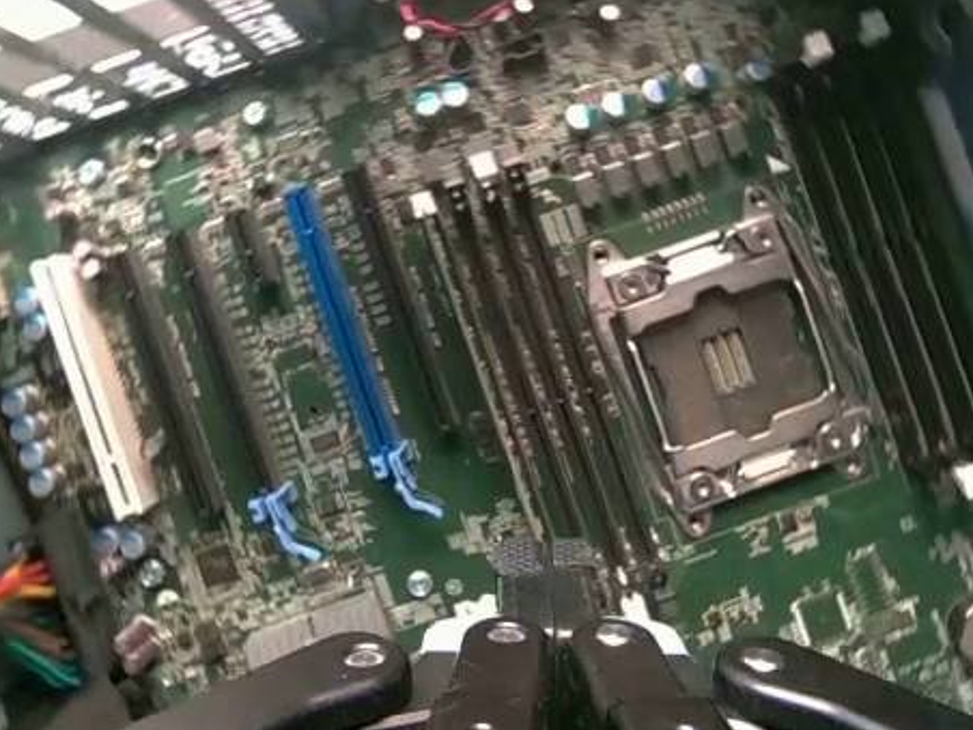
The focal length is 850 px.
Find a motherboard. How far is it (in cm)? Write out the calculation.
Location: (410, 317)
Edges: (94, 552), (967, 244)
Span in pixels = √((967 - 94)² + (552 - 244)²) = 926 px
Actual span ≈ 30.7 cm
Depth = focal length × actual span / span in pixels = 850 × 30.7 / 926 = 28.2 cm
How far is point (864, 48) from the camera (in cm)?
28.0
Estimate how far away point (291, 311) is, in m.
0.284
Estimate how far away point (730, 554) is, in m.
0.283
